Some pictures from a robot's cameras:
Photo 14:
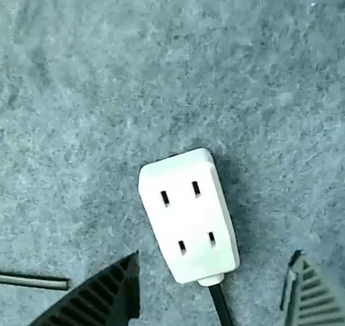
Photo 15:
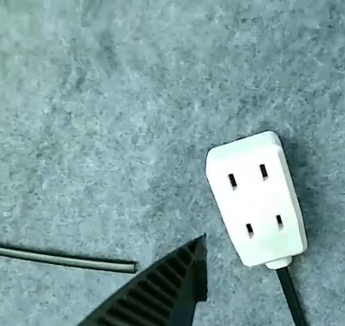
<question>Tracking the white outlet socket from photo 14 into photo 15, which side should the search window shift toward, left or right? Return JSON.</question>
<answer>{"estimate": "right"}</answer>
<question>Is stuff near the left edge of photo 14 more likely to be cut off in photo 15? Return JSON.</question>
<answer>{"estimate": "no"}</answer>
